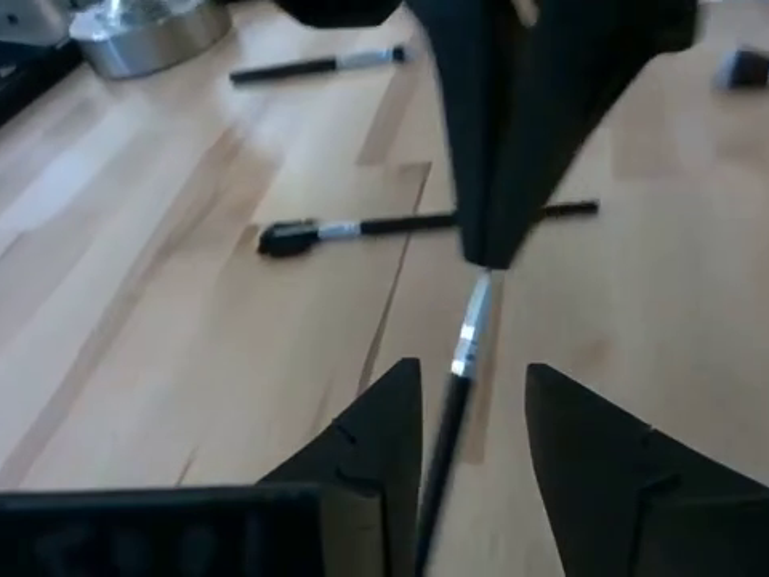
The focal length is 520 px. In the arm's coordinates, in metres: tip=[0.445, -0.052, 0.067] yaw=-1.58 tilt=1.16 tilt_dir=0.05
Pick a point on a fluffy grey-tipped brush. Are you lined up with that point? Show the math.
Fluffy grey-tipped brush: pixel (756, 69)
Spot straight below the gripper: (494, 487)
Error right in the image ≈ 0.148 m
Error up in the image ≈ 0.194 m
Image right, in the arm's axes = (cos(yaw), sin(yaw)) = (cos(-1.58), sin(-1.58)) = (-0.009, -1.000)
Image up, in the arm's axes = (-sin(yaw), cos(yaw)) = (1.000, -0.009)
Move = error right * image right + error up * image up = 0.148 * (-0.009, -1.000) + 0.194 * (1.000, -0.009) = (0.193, -0.150) m
Goal = tip + move = (0.445, -0.052) + (0.193, -0.150) = (0.638, -0.202) m
Distance to move = sqrt(0.193^2 + (-0.150)^2) = 0.244 m
Lined up (within 0.02 m)? 0.244 >= 0.02, so no
